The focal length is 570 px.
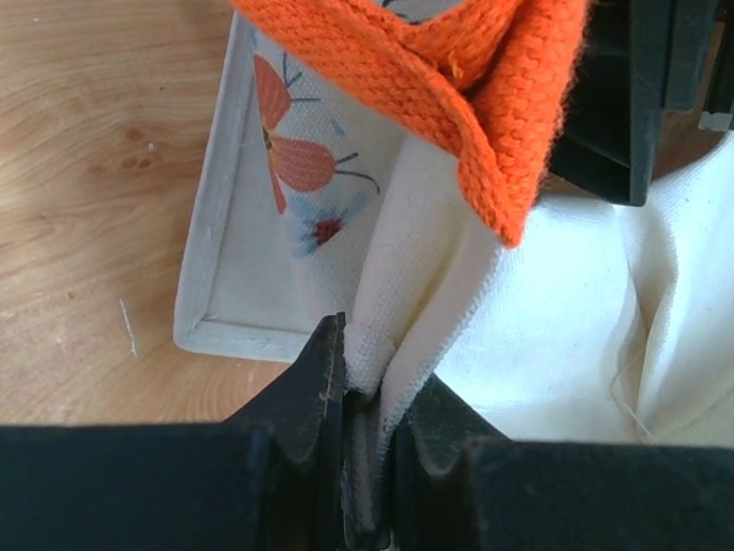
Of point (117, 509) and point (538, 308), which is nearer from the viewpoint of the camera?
point (117, 509)

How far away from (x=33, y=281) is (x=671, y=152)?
0.21m

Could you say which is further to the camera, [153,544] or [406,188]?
[406,188]

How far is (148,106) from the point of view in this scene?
212 millimetres

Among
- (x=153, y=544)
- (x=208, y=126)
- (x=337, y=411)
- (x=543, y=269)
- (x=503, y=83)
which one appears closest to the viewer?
(x=153, y=544)

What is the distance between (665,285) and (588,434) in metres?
0.05

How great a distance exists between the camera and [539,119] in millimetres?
62

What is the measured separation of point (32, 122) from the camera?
7.75 inches

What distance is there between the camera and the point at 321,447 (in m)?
0.07

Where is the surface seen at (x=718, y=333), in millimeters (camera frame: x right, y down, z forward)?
(94, 15, 149)

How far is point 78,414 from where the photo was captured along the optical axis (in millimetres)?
207

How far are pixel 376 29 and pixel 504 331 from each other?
0.319 ft

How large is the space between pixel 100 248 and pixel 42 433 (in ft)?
0.62

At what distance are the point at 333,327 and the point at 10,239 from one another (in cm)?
13.4

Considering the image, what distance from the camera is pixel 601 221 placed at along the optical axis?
149 mm

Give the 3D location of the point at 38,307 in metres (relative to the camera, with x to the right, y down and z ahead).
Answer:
(-0.117, 0.011, 0.200)

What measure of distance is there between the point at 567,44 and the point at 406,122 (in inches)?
0.84

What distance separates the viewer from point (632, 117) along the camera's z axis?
0.372ft

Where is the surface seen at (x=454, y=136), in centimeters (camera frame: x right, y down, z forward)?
(1.1, -1.7, 7.0)

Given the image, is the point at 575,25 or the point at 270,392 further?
the point at 270,392

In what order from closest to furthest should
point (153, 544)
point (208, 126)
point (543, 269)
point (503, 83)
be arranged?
point (153, 544)
point (503, 83)
point (543, 269)
point (208, 126)

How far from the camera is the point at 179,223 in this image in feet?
0.72

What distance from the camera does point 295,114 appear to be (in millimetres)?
110
